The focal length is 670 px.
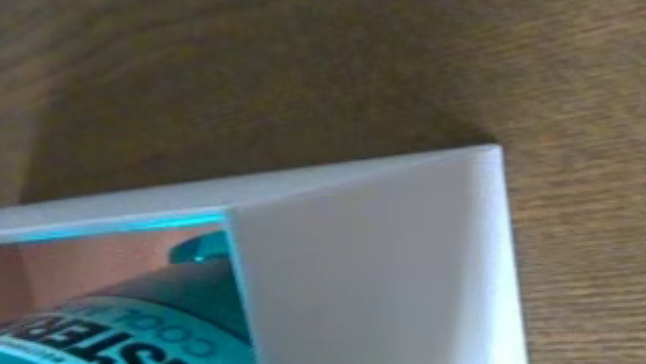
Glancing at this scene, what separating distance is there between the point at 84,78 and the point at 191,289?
0.128 m

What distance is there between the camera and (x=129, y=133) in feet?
0.744

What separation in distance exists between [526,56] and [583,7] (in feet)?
0.054

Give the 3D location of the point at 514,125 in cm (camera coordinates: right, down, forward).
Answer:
(4.5, -1.3, 15.3)

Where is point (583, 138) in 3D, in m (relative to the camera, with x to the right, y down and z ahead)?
(0.059, -0.010, 0.144)

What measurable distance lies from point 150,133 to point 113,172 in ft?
0.075

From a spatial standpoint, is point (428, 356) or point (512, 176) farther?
point (512, 176)

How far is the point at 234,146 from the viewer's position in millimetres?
202

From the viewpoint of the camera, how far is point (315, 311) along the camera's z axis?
0.292ft

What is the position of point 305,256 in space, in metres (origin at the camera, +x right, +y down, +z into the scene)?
(-0.002, 0.010, 0.089)

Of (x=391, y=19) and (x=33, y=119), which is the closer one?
(x=391, y=19)

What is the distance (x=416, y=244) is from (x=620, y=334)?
0.217 ft

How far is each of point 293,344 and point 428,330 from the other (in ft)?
0.126

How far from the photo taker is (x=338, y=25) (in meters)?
0.177

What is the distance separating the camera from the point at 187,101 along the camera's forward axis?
21.1 cm

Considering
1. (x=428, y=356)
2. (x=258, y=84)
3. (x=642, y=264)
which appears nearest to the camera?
(x=428, y=356)

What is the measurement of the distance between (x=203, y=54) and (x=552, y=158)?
10.8 centimetres

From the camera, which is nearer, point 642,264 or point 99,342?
point 99,342

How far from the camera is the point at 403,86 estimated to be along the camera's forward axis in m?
0.168

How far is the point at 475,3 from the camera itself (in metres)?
0.155

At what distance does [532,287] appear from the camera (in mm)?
155

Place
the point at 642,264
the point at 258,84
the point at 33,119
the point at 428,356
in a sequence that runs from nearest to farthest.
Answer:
the point at 428,356, the point at 642,264, the point at 258,84, the point at 33,119

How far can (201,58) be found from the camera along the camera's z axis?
205mm
